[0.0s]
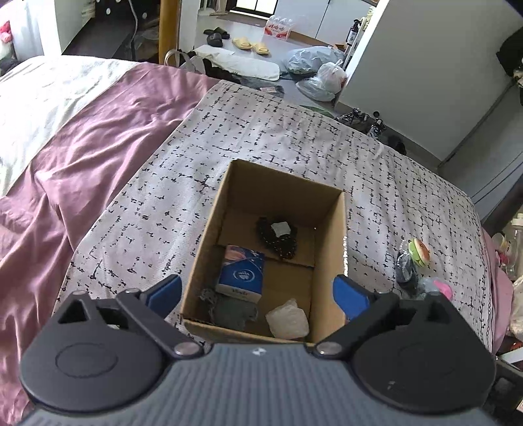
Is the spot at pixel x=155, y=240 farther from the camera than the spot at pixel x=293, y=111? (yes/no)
no
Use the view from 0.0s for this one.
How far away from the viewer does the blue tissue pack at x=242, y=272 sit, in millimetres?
276 mm
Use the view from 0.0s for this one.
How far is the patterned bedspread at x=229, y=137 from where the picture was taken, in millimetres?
463 mm
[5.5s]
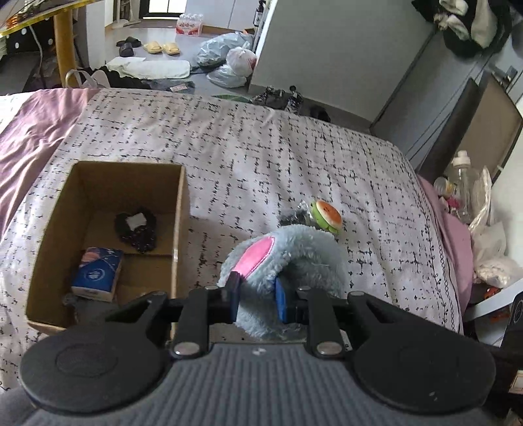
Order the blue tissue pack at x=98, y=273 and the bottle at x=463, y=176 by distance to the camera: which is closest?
the blue tissue pack
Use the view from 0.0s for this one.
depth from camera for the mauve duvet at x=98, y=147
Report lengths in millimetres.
381 mm
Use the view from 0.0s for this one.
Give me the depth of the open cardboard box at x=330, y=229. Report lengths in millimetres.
310 mm
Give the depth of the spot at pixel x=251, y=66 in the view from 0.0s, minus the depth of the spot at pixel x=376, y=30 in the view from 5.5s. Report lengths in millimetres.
492 mm
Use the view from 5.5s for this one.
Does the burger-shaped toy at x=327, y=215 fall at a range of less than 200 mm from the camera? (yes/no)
no
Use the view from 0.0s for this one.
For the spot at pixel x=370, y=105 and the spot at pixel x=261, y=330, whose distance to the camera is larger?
the spot at pixel x=370, y=105
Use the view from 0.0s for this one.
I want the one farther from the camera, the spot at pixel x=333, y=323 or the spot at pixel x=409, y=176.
the spot at pixel x=409, y=176
